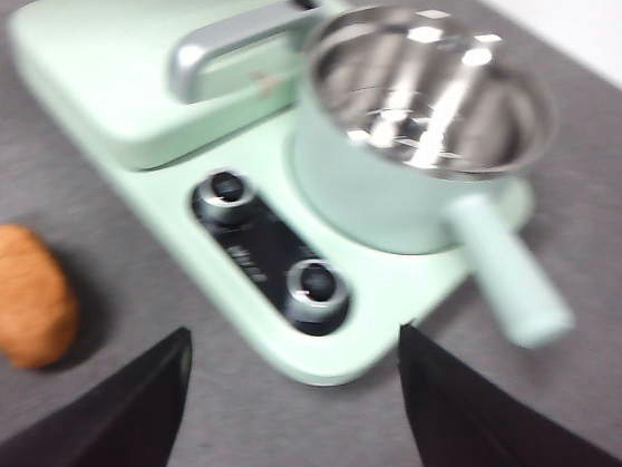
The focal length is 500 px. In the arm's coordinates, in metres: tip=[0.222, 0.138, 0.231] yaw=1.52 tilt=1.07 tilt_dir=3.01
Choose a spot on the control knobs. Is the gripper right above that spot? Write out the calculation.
Control knobs: pixel (316, 286)
Spot straight below the gripper: below the image
Error right in the image ≈ 0.032 m
Error up in the image ≈ 0.103 m
Image right, in the arm's axes = (cos(yaw), sin(yaw)) = (cos(1.52), sin(1.52)) = (0.051, 0.999)
Image up, in the arm's axes = (-sin(yaw), cos(yaw)) = (-0.999, 0.051)
Move = error right × image right + error up × image up = 0.032 × (0.051, 0.999) + 0.103 × (-0.999, 0.051) = (-0.101, 0.037) m
New position = tip + move = (0.222, 0.138) + (-0.101, 0.037) = (0.121, 0.175) m
Distance to move = √((-0.101)² + 0.037²) = 0.108 m
Lined up (within 0.02 m)? 0.108 ≥ 0.02, so no
